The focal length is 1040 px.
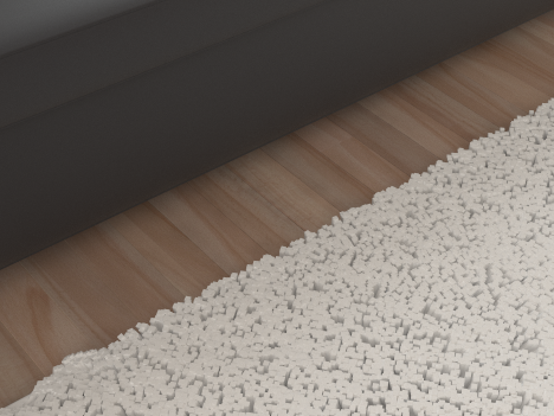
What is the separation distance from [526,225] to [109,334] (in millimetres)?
738

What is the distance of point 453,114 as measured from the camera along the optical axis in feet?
7.03

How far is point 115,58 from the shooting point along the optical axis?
5.22ft

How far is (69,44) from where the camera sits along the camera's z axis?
1527 mm

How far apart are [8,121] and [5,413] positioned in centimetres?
42

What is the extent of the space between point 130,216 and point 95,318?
0.82 ft

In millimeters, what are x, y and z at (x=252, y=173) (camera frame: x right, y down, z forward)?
(-45, -66, 1996)

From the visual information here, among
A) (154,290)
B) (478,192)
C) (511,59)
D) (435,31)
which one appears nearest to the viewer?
(154,290)

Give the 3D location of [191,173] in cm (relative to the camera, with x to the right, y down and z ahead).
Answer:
(-15, -6, 188)

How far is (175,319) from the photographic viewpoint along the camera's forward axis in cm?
166

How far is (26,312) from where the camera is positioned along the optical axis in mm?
1727

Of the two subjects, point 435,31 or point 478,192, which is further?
point 435,31

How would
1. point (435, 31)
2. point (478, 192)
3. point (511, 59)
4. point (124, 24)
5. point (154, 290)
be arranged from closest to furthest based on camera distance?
point (124, 24), point (154, 290), point (478, 192), point (435, 31), point (511, 59)

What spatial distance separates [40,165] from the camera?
64.8 inches

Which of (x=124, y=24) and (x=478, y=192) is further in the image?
(x=478, y=192)

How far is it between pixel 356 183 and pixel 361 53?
0.82 feet

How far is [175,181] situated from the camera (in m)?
1.87

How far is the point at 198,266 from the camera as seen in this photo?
180 cm

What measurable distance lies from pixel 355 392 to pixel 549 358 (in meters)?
0.31

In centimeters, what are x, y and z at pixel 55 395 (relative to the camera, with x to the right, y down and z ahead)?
(-32, 27, 156)

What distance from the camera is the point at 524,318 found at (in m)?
1.66

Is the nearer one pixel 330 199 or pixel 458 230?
pixel 458 230

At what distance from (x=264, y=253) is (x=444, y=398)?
442 mm
